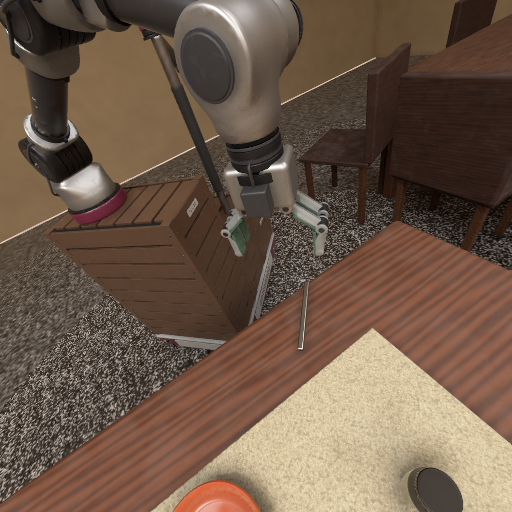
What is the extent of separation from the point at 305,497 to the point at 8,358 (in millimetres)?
2227

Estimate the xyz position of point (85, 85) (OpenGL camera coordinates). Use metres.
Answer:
(-1.866, 1.866, -2.760)

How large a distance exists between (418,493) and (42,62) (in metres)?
0.76

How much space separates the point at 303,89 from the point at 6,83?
374.9 cm

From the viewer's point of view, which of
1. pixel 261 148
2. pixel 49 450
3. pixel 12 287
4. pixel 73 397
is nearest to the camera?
pixel 261 148

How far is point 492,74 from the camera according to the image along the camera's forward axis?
76.0cm

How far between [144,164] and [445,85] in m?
3.45

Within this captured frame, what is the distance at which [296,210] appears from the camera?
1.054ft

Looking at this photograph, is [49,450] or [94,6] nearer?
[94,6]

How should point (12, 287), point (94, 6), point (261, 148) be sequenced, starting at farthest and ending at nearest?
1. point (12, 287)
2. point (94, 6)
3. point (261, 148)

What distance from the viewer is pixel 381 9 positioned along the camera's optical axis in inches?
158.22

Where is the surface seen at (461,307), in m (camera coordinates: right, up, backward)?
(0.345, -0.087, -0.424)

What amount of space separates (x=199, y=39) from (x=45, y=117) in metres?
0.57

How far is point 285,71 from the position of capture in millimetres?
3808

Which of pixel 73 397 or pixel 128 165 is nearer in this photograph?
pixel 73 397

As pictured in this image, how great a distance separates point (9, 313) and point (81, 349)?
39.63 inches

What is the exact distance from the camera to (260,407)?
397mm

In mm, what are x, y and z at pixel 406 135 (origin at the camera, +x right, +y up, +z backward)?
(636, 509, -1066)

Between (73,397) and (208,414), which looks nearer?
(208,414)

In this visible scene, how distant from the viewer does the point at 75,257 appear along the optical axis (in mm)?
898

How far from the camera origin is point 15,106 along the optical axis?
8.439 ft

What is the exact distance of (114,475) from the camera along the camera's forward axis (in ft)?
1.26

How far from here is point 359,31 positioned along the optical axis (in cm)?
409.9
